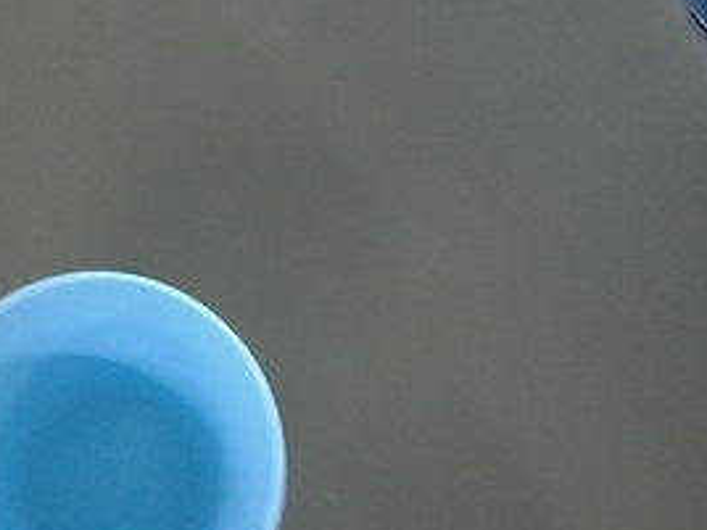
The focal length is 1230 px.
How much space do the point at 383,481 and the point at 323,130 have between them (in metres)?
0.10

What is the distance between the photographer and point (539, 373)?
1.184 ft

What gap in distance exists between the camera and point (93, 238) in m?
0.36

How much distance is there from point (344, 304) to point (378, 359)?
0.060 ft

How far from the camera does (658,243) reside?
37.0cm

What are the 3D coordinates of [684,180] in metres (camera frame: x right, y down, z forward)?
(0.096, -0.025, 0.375)

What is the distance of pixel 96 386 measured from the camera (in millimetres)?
337

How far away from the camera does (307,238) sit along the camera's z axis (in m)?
0.36

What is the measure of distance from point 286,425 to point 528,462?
6.8 cm

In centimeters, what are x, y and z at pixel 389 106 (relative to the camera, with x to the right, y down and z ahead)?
(1.1, -4.8, 37.4)

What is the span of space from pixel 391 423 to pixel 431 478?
0.02 m

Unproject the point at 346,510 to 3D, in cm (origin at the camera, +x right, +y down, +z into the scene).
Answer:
(-0.2, 6.7, 35.0)

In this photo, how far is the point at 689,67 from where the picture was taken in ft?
1.25

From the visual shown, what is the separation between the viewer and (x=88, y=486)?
0.34 metres

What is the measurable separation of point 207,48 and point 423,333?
10.9 cm

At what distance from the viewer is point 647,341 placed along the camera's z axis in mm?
365

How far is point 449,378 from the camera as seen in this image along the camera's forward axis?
0.36 metres
